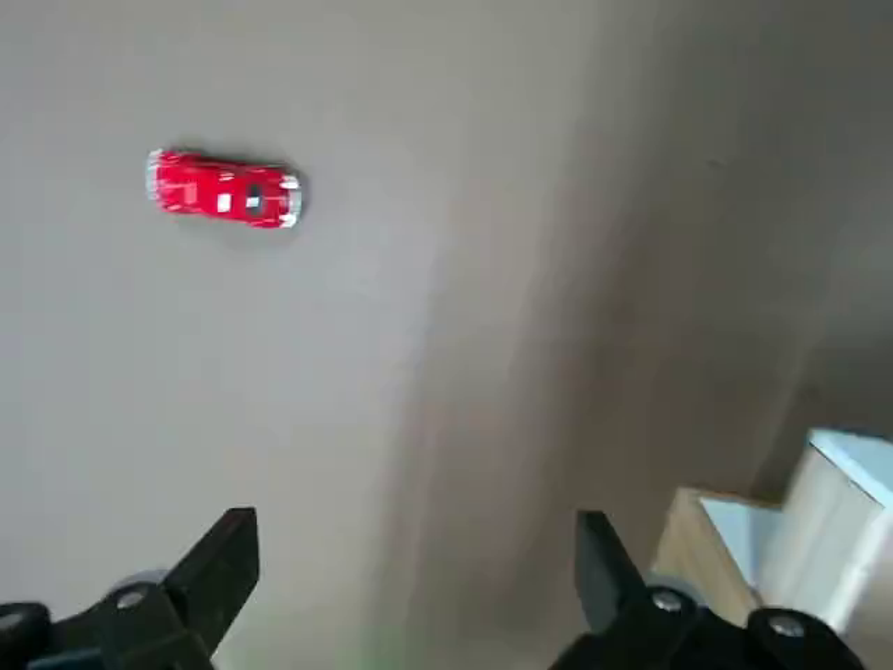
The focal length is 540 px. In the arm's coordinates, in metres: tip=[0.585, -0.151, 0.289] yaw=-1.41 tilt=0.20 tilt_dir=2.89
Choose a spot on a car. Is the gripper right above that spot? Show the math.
Car: at (223, 189)
Going straight down, the gripper lands at: (473, 295)
Offset right in the image: about -0.180 m
Offset up in the image: about 0.084 m
Image right, in the arm's axes = (cos(yaw), sin(yaw)) = (cos(-1.41), sin(-1.41)) = (0.160, -0.987)
Image up, in the arm's axes = (-sin(yaw), cos(yaw)) = (0.987, 0.160)
Move = offset right * image right + offset up * image up = -0.180 * (0.160, -0.987) + 0.084 * (0.987, 0.160) = (0.054, 0.191) m
Goal = tip + move = (0.585, -0.151) + (0.054, 0.191) = (0.639, 0.040) m
Distance to move = sqrt(0.054^2 + 0.191^2) = 0.198 m
Lined up (within 0.02 m)? 0.198 >= 0.02, so no
